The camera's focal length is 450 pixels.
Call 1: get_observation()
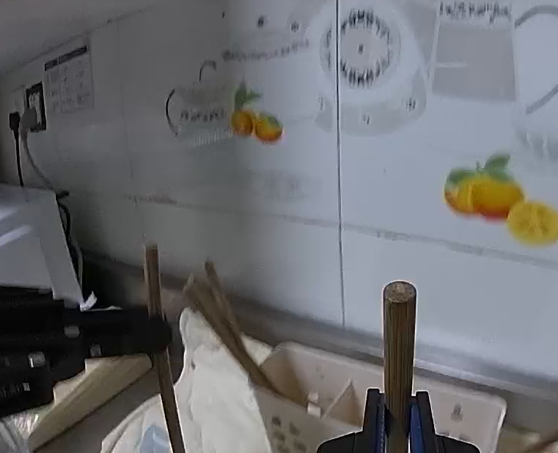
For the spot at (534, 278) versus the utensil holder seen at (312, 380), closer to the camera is the spot at (534, 278).
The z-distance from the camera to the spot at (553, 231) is 300 millimeters.
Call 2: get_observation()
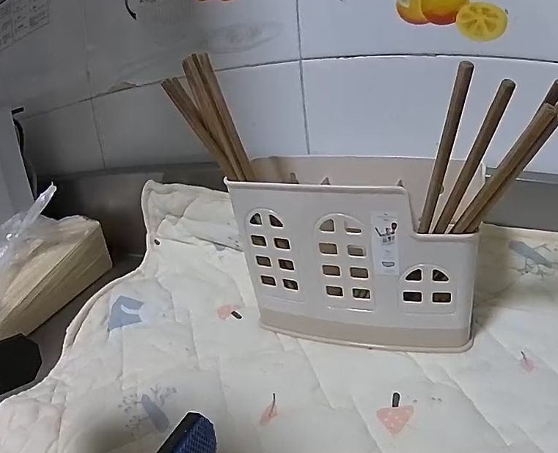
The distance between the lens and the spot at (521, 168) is 230 millimeters.
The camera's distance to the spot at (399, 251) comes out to 311 millimeters.
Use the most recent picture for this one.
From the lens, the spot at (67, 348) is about 424 millimeters away.
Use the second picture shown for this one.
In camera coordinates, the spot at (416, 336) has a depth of 339 millimeters.
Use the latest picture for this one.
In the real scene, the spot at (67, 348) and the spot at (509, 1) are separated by 532 millimeters, point to point.
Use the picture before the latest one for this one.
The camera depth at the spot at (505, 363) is 357 millimeters.
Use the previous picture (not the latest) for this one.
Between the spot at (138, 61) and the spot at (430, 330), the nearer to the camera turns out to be the spot at (430, 330).
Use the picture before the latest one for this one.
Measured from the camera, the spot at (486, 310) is 355 millimeters away.
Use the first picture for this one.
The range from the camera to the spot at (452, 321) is 379 millimeters.
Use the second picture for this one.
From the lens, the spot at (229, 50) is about 470 millimeters away.
